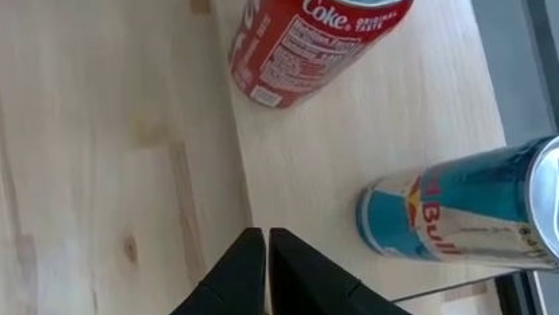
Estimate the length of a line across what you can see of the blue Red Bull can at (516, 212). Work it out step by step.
Real size ≈ 4.8 cm
Edges: (506, 147), (525, 268)
Apparent size = √((525 - 506)² + (268 - 147)²) = 122 px
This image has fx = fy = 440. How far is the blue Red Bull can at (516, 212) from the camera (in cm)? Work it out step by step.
Depth = focal length · real size / apparent size = 440 · 4.8 / 122 = 17.3 cm
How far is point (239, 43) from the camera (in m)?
0.244
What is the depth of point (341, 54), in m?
0.191
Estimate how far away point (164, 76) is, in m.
0.317
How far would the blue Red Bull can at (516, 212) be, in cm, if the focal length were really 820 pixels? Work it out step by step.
Depth = focal length · real size / apparent size = 820 · 4.8 / 122 = 32.3 cm
